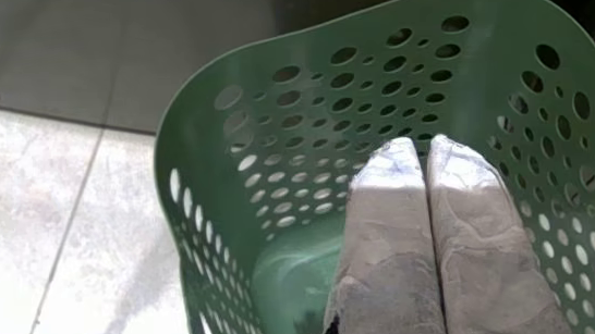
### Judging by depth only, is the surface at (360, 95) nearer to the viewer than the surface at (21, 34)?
yes

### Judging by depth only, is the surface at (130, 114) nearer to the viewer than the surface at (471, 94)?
no

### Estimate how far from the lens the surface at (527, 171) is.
52.5 cm

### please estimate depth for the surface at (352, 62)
46.6 cm

